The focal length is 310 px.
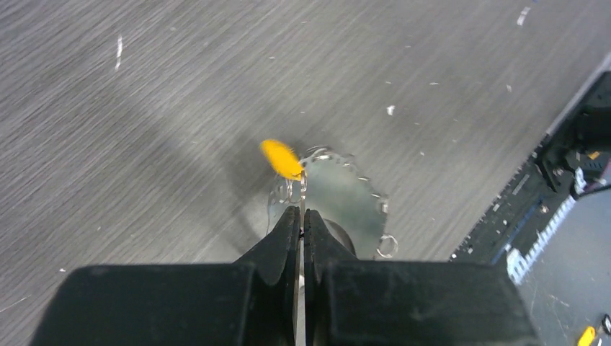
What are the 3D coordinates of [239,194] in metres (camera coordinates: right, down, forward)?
(-0.056, 0.016, 0.264)

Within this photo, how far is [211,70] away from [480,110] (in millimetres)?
308

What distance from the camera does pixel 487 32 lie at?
1.181 feet

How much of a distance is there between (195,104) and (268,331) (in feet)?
0.714

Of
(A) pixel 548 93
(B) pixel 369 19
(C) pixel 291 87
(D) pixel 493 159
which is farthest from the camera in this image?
(A) pixel 548 93

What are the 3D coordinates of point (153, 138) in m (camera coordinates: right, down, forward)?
(-0.114, -0.028, 0.234)

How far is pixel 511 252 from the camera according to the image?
41.4 cm

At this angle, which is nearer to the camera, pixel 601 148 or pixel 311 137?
pixel 311 137

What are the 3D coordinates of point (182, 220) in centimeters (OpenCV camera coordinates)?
(-9.8, 3.6, 24.8)

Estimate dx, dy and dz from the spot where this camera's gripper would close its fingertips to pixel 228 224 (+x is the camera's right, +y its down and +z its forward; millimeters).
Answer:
(-63, 24, 113)

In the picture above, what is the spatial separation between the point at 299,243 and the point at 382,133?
0.773ft

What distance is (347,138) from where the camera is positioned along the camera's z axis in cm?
30.1

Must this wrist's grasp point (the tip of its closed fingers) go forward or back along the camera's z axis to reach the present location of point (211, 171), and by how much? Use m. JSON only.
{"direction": "forward", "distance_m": 0.104}

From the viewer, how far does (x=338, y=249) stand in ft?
0.301

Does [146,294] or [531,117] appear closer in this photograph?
[146,294]

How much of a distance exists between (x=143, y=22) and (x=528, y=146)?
46.1cm

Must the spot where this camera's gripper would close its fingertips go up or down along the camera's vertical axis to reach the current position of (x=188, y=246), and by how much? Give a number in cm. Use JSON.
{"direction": "down", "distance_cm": 4.0}

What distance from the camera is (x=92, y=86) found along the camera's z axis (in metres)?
0.216

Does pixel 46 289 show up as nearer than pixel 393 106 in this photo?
Yes

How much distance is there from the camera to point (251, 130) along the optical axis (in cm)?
26.3

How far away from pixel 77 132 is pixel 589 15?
2.070ft

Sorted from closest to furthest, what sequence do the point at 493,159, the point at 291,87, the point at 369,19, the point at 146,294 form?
the point at 146,294, the point at 291,87, the point at 369,19, the point at 493,159

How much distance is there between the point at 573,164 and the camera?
43.5cm

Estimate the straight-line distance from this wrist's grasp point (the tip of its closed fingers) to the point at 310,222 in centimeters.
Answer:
3.1

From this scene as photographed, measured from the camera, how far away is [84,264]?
224 millimetres

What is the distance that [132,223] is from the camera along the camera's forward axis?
23.4 cm

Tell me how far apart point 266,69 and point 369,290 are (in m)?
0.255
